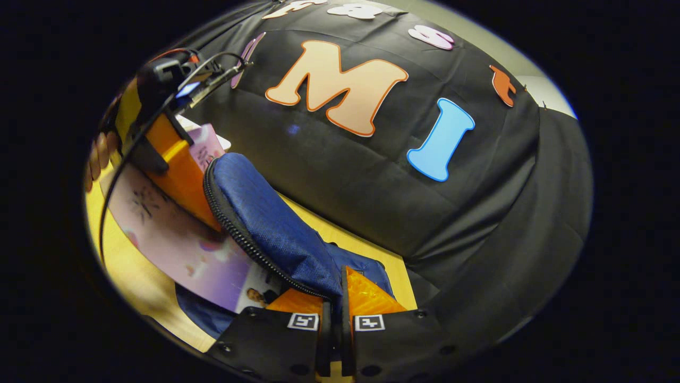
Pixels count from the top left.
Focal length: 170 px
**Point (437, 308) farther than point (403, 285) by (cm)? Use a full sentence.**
From the camera, point (437, 308) is more distant than point (403, 285) by 11.0 centimeters.

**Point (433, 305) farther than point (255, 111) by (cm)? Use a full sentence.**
From the camera, point (433, 305) is more distant than point (255, 111) by 11.5 centimeters.

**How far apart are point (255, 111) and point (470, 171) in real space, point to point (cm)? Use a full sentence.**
The distance from point (255, 111) to point (470, 171) is 79.0 centimeters.

